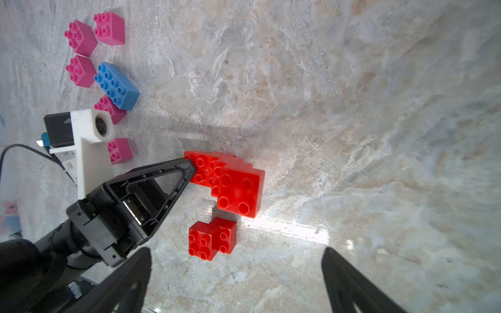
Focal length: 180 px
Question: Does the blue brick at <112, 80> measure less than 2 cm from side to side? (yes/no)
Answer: No.

